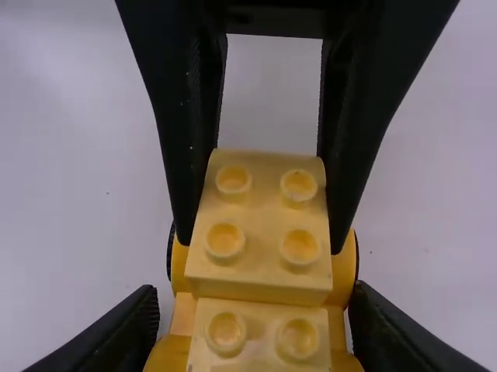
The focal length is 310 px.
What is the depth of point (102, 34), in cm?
21.4
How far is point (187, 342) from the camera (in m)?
0.08
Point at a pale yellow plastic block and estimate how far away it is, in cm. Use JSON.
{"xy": [259, 246], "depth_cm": 7.0}
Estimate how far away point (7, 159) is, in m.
0.15
